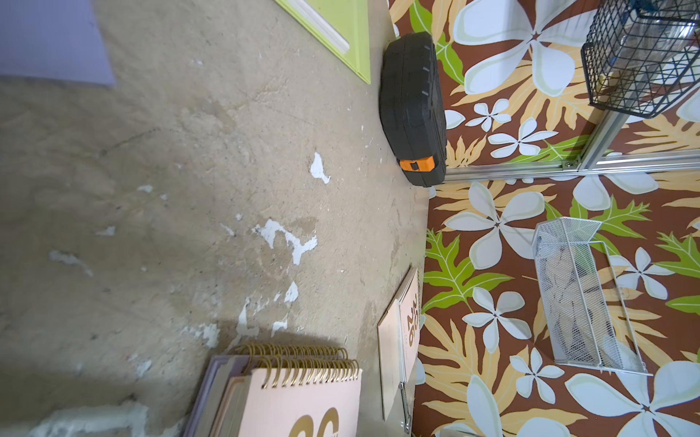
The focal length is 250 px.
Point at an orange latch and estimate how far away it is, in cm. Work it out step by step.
Location: (424, 164)
Opposite edges: (401, 167), (434, 163)
Span in pixels = √((434 - 401)² + (167 - 163)²) = 33 px
Physical span ≈ 5.6 cm
Distance from the camera = focal length × physical span / span in pixels = 250 × 5.6 / 33 = 42.4 cm
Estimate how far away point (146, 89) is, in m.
0.099
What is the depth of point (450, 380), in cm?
60.3
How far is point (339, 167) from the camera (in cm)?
24.3
